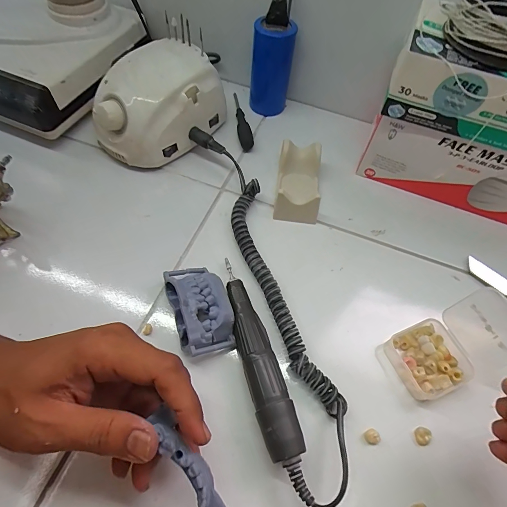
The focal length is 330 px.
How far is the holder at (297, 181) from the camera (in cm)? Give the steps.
Endpoints: (312, 143), (304, 223)
Actual size ≈ 9.0 cm
Size in pixels = sqrt((312 - 304)^2 + (223 - 143)^2) = 80 px
Distance from the camera = focal length * actual size / size in pixels = 330 * 9.0 / 80 = 37.1 cm
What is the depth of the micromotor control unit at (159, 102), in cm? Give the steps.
Endpoints: (93, 103), (226, 103)
Actual size ≈ 15.2 cm
Size in pixels = 226 - 93 = 133 px
Distance from the camera = focal length * actual size / size in pixels = 330 * 15.2 / 133 = 37.7 cm
